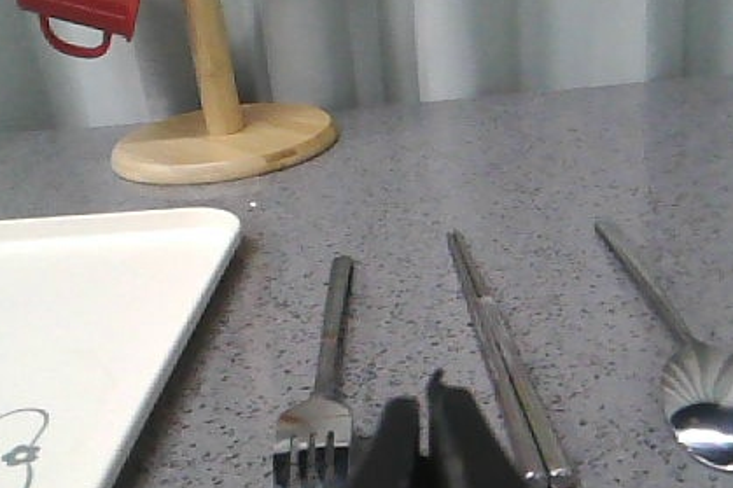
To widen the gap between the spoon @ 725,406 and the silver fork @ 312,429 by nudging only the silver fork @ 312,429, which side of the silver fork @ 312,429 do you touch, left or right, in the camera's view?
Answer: right
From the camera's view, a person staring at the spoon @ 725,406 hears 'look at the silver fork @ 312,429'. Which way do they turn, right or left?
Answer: left
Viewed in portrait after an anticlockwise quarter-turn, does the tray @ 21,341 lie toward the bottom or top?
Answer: bottom
